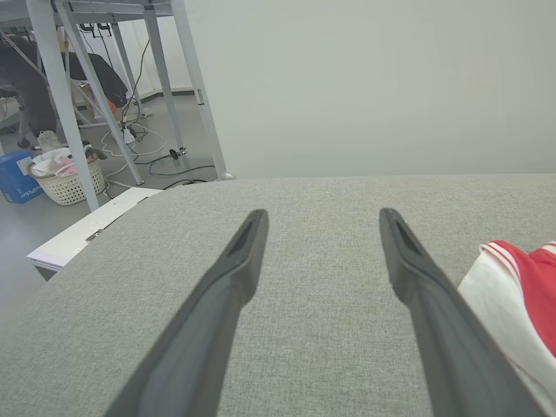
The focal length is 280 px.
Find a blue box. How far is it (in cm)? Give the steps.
Pixel: (19, 187)
Endpoints: (6, 155), (25, 201)
Size in pixels = √((25 − 6)² + (201 − 155)²) = 50 px
Physical size ≈ 21.2 cm
Depth = focal length × physical size ÷ size in pixels = 280 × 21.2 ÷ 50 = 118.7 cm
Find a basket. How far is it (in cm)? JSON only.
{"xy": [63, 187], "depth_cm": 109.7}
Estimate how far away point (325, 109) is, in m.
0.60
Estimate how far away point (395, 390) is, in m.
0.17
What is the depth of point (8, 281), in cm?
82.4
